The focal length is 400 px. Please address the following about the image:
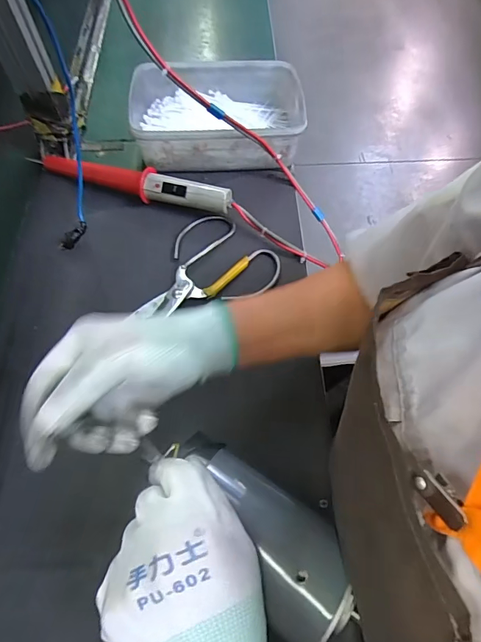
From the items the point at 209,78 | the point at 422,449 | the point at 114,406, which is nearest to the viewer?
the point at 422,449

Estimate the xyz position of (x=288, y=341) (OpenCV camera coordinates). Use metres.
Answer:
(0.039, 0.017, 0.331)

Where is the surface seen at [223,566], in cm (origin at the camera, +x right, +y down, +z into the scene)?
(-0.9, 13.3, 22.2)

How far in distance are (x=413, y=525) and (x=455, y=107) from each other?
2.169 m

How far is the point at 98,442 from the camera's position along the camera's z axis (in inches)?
10.45

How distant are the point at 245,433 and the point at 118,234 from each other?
288mm

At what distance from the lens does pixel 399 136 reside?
1795 millimetres

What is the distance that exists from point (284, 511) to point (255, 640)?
88mm

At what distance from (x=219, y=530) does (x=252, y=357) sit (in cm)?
13.7

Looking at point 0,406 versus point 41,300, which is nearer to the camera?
point 0,406

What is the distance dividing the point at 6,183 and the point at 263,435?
1.561ft

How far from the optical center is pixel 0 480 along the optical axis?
1.232 ft

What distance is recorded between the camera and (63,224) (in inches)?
19.88

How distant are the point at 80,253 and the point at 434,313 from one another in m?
0.407

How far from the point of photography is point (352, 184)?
5.069 ft

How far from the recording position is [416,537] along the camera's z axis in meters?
0.173

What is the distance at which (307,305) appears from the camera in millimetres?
326

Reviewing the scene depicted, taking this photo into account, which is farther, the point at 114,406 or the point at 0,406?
the point at 0,406

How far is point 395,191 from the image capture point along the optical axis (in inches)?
60.82

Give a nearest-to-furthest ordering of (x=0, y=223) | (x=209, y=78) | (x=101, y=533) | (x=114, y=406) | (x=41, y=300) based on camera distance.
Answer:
(x=114, y=406)
(x=101, y=533)
(x=41, y=300)
(x=0, y=223)
(x=209, y=78)

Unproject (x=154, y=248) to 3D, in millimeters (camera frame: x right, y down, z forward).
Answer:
(-104, -88, 489)

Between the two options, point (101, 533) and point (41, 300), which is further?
point (41, 300)

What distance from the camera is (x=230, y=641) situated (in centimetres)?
21.8
